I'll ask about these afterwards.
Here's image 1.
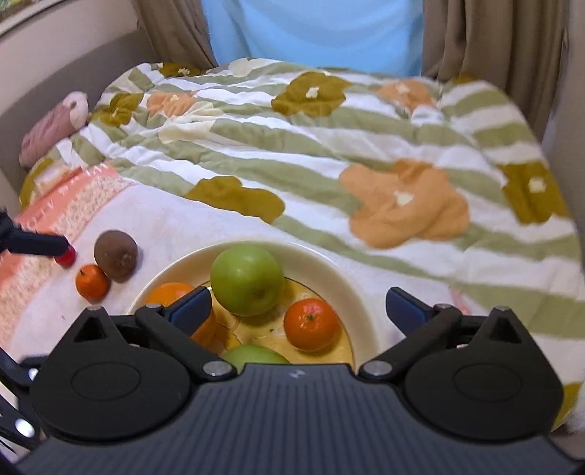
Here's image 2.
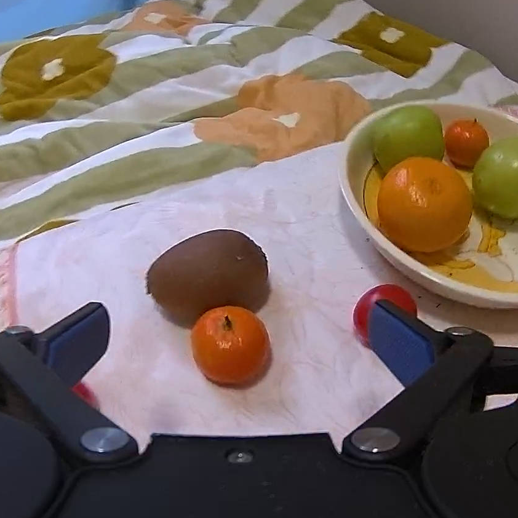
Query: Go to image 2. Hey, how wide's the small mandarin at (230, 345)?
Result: Around 3.8 cm.
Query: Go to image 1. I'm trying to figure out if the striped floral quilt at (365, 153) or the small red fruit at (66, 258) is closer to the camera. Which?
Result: The small red fruit.
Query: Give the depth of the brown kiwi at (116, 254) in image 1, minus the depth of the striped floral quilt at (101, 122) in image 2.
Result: -49.3 cm.
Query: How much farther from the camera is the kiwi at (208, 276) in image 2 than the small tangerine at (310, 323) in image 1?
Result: 6.8 cm.
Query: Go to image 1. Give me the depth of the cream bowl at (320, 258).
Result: Around 20.1 cm.
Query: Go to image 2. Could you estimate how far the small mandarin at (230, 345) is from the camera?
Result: Around 21.0 cm.
